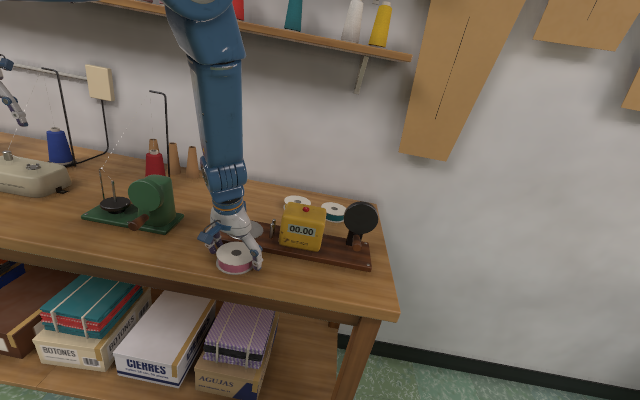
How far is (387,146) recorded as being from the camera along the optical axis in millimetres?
1075

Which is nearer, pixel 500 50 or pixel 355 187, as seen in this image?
pixel 500 50

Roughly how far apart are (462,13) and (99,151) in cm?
133.9

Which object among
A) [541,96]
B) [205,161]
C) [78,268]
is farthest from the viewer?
[541,96]

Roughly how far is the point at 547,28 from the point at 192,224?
1.149m

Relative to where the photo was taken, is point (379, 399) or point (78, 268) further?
point (379, 399)

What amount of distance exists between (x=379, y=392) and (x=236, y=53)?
4.888 ft

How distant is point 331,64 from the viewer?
975mm

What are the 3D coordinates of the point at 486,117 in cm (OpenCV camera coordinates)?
(56.5, -28.0, 100.7)

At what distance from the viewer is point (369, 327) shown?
71.5cm

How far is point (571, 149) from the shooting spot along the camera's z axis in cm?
103.0

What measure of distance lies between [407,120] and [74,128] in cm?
124.0

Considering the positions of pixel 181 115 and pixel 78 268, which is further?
pixel 181 115

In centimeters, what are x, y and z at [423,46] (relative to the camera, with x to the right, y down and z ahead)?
(31.1, -46.2, 89.3)

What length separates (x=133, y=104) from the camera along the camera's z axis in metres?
1.081

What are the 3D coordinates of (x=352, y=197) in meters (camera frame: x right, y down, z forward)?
(0.128, -0.010, 1.170)

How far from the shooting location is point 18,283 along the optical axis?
1.139m

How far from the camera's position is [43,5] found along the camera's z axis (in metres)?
0.966

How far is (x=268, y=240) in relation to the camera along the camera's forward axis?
2.578 ft

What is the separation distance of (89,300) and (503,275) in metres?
1.590

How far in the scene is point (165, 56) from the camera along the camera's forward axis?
1003 mm

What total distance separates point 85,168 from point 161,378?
2.472ft

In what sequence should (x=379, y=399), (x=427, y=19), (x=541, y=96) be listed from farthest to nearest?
(x=379, y=399)
(x=541, y=96)
(x=427, y=19)
